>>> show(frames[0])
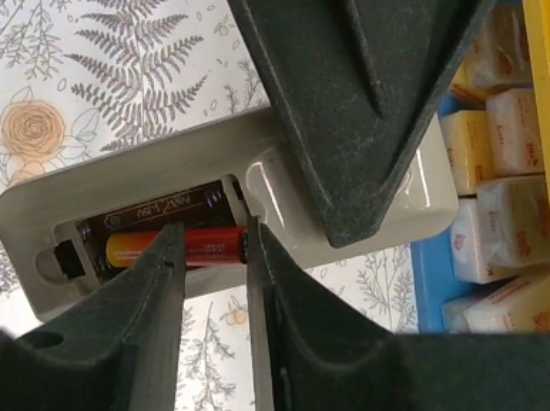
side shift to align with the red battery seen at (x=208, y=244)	Left by 0.2 cm.
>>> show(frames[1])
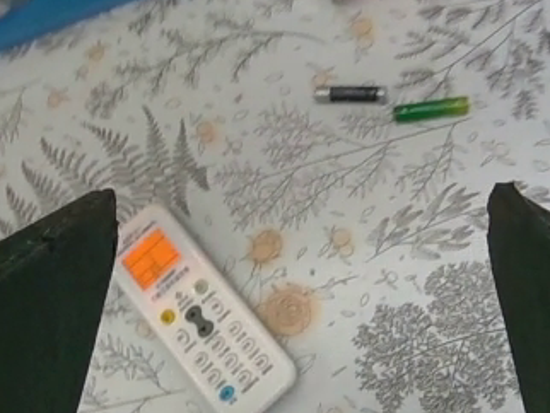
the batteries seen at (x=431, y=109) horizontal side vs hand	Right.
